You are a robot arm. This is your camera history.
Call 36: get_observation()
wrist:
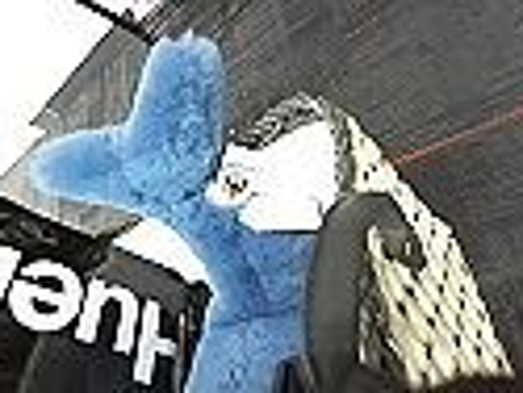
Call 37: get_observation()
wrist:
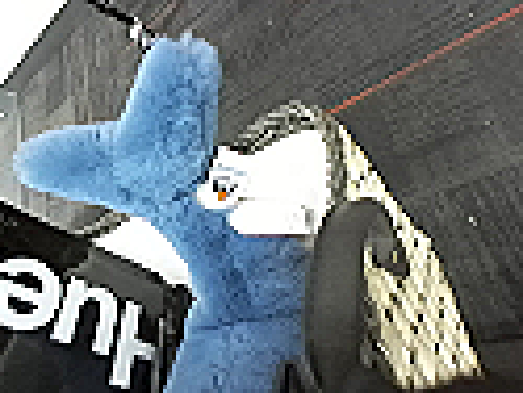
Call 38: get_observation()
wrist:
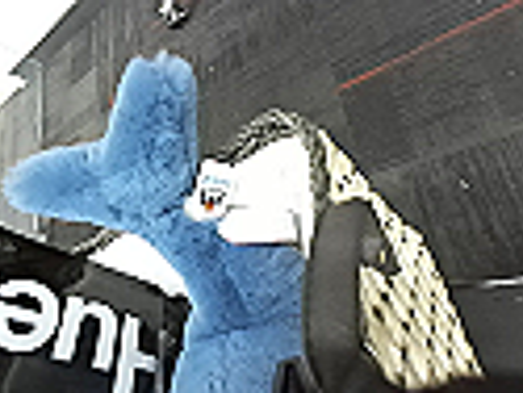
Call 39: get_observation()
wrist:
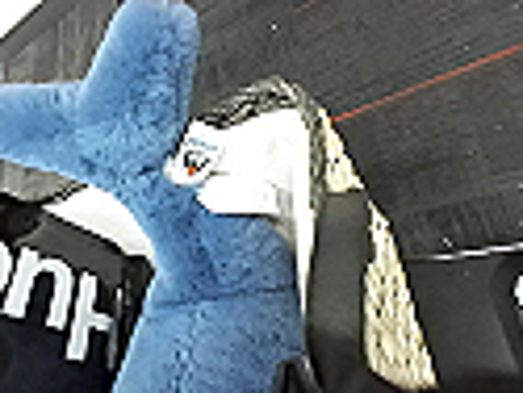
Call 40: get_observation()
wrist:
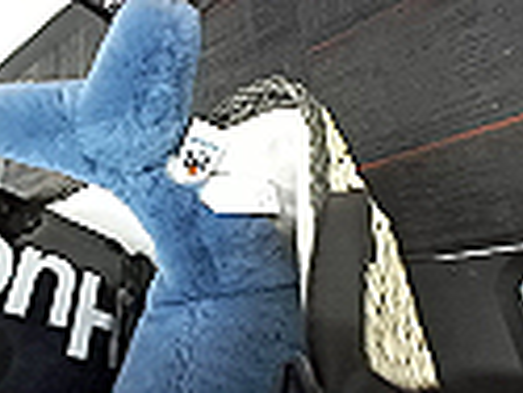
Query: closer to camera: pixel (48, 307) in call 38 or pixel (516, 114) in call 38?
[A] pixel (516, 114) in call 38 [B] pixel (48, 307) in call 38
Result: [B] pixel (48, 307) in call 38
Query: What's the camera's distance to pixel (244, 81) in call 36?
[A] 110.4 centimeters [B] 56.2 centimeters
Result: [A] 110.4 centimeters
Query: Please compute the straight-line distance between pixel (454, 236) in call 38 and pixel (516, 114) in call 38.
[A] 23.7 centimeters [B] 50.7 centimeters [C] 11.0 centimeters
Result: [A] 23.7 centimeters
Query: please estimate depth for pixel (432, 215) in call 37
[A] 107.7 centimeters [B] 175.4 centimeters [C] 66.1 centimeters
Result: [C] 66.1 centimeters
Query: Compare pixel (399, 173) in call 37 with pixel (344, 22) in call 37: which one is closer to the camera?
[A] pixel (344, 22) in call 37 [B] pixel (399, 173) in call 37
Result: [B] pixel (399, 173) in call 37
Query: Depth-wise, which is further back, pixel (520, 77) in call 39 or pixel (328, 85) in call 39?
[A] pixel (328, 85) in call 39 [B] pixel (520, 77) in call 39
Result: [A] pixel (328, 85) in call 39
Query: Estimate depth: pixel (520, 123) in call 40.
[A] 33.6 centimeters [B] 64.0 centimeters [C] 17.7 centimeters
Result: [B] 64.0 centimeters
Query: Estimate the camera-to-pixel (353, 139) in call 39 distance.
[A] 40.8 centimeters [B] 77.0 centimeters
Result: [B] 77.0 centimeters
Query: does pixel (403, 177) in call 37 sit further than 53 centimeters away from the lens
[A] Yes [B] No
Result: [A] Yes
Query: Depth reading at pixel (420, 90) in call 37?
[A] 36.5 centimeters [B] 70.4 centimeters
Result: [B] 70.4 centimeters
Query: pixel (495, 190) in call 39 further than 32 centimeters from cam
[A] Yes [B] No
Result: [A] Yes
